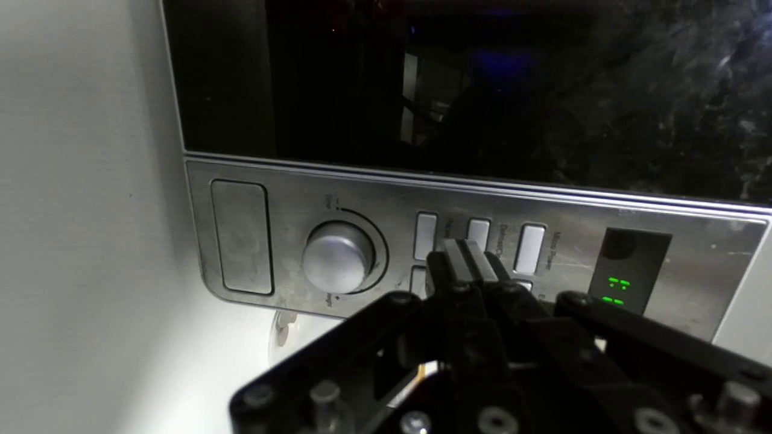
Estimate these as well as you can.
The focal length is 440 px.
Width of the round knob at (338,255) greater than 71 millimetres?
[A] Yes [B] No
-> B
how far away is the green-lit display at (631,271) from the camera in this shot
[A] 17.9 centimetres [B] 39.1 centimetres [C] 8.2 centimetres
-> A
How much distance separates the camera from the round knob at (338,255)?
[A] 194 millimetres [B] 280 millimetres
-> A
